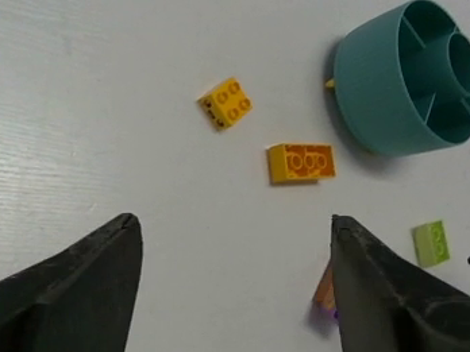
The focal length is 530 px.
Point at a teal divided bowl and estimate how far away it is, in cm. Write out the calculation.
Location: (405, 73)
Opposite edges: (390, 11), (425, 151)
Size in the image = √((425 - 390)² + (151 - 11)²) = 144 px
Real size ≈ 13.6 cm
Distance from the camera = focal length · real size / size in the image = 530 · 13.6 / 144 = 50.1 cm
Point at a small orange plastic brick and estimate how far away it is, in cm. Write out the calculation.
Location: (295, 162)
Opposite edges: (300, 145), (302, 181)
Size in the image = √((302 - 300)² + (181 - 145)²) = 36 px
Real size ≈ 3.3 cm
Distance from the camera = focal length · real size / size in the image = 530 · 3.3 / 36 = 48.6 cm
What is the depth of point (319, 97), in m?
0.537
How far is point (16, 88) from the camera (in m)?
0.345
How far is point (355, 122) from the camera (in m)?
0.518
